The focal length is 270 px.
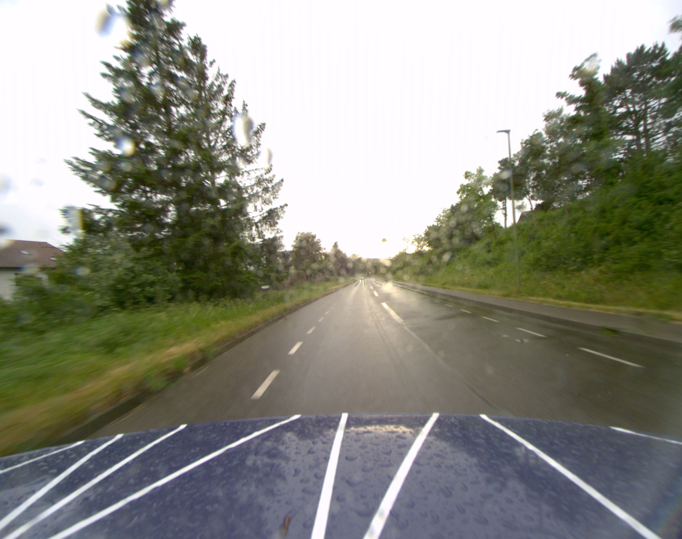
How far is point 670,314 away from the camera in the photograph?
7.21m

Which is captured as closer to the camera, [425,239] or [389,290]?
[389,290]

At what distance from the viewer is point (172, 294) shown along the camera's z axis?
10246mm

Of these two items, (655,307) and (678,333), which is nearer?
(678,333)

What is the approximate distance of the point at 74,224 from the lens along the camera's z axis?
10.7 meters

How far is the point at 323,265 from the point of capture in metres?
53.7

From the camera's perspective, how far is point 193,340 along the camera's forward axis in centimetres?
615

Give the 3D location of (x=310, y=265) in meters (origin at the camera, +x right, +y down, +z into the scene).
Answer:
(-4.77, -0.53, 42.28)

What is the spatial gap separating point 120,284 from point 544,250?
62.7 ft

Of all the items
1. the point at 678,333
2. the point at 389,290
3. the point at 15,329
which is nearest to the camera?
the point at 678,333

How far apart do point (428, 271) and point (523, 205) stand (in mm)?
18774

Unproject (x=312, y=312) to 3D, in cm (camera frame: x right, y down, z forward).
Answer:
(-134, 203, 1276)

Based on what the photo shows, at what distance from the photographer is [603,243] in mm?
11133

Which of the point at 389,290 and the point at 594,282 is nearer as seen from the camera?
the point at 594,282

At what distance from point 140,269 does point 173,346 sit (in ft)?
18.3

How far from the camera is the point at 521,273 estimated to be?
13053 millimetres

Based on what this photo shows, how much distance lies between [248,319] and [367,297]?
12225 mm

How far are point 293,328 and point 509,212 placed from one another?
32.3 metres

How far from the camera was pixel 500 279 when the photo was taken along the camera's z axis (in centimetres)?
1669

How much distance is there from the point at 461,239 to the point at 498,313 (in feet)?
96.2

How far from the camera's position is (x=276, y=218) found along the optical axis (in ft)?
53.4

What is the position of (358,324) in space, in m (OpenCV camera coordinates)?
(0.61, 1.85, 8.97)

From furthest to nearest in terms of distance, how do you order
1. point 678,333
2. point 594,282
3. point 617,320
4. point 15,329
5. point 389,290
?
point 389,290 → point 594,282 → point 617,320 → point 15,329 → point 678,333
